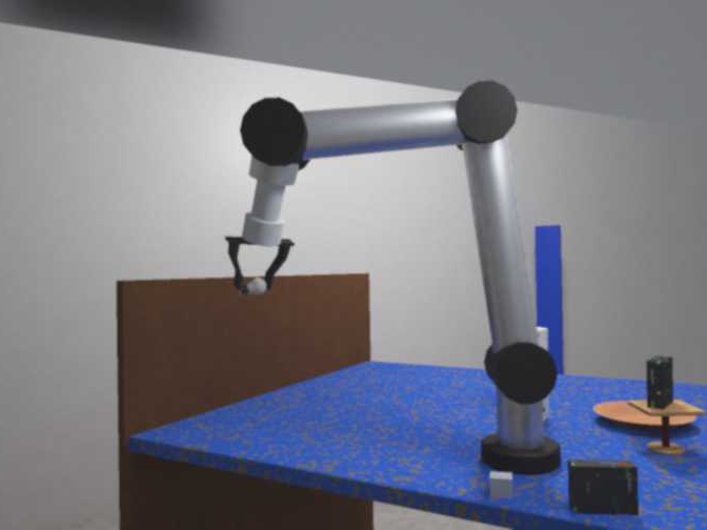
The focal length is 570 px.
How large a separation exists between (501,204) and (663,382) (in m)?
0.440

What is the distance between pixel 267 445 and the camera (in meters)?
1.128

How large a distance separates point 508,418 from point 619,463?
8.23 inches

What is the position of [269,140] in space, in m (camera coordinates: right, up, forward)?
(-0.130, 0.194, 0.888)

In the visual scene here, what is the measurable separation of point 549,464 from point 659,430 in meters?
0.374

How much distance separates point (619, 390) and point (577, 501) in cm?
86.9

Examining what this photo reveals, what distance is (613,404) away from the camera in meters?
1.309

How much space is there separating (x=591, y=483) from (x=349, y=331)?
128.1 cm

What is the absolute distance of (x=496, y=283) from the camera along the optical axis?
38.21 inches

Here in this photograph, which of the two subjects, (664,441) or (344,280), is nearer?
(664,441)

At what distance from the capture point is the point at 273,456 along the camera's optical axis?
1.057m

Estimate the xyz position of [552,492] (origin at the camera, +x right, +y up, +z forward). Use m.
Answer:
(0.304, -0.347, 0.859)

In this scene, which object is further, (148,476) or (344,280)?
(344,280)

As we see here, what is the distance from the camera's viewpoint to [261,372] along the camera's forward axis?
1588 mm

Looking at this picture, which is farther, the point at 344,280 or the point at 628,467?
the point at 344,280

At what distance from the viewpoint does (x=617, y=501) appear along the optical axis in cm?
77.7

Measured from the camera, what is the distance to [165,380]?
1.296 meters

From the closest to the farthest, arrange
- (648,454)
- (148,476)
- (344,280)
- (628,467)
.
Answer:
(628,467)
(648,454)
(148,476)
(344,280)

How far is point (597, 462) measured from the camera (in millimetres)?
797

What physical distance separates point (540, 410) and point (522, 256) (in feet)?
0.879

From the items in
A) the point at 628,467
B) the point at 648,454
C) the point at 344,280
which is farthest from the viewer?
the point at 344,280

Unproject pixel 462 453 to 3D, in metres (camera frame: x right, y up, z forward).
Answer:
(0.202, -0.350, 1.049)

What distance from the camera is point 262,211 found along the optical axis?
96.1 cm
